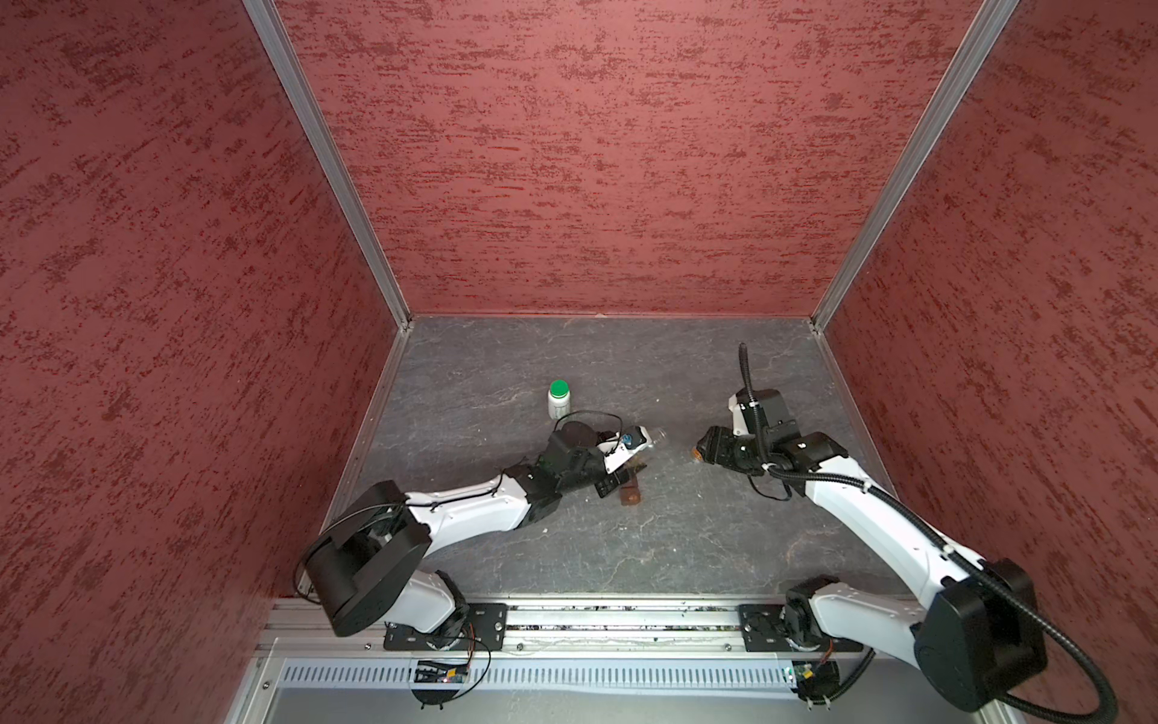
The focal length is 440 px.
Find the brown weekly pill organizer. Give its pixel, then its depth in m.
(629, 493), 0.901 m
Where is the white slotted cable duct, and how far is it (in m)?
(496, 671), 0.727 m
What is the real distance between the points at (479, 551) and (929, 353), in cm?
97.6
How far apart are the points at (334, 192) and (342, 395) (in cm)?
44.9
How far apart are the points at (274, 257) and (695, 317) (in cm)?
98.3
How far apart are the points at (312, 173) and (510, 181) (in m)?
0.39
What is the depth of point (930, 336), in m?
0.87
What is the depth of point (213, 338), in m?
0.65
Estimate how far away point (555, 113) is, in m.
0.84
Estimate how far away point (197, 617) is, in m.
0.63
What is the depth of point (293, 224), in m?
0.82
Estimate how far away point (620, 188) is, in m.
0.96
